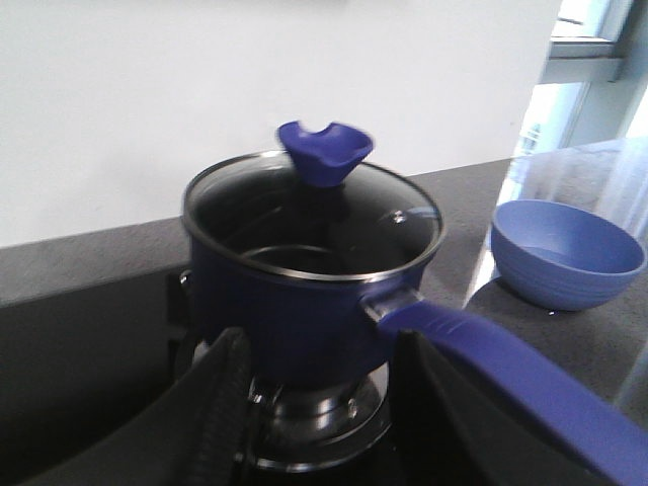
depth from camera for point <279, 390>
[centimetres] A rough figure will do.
approx. 33cm

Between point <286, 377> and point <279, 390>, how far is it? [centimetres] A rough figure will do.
approx. 4cm

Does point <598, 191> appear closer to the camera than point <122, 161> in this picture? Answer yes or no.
no

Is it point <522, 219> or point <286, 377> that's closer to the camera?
point <286, 377>

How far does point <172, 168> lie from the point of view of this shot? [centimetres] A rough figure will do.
approx. 55cm

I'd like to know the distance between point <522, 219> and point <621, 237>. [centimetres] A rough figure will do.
approx. 10cm

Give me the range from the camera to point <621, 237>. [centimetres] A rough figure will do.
approx. 54cm

